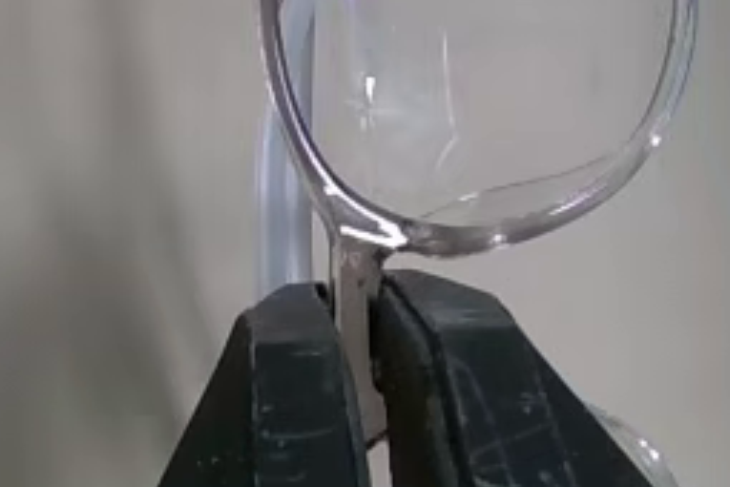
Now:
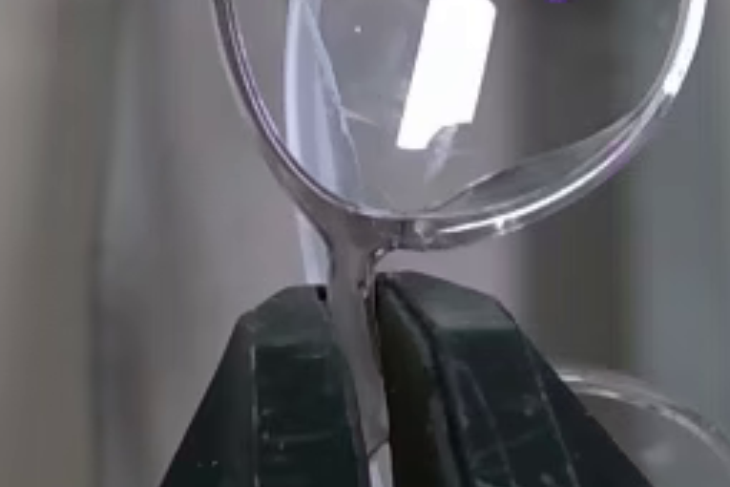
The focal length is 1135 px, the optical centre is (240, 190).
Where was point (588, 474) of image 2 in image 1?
on the gripper
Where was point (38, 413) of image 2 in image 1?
out of view
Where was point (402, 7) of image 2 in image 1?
moved
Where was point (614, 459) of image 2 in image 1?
on the gripper
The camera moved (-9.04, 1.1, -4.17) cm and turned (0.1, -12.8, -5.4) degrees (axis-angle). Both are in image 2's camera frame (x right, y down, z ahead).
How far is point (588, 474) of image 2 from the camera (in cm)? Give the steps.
Match in image 1: it moves with the camera, so can't triangulate
Depth ≈ 7.0 cm
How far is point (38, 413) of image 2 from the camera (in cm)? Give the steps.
Match in image 1: out of view, so can't triangulate
Depth ≈ 20.1 cm
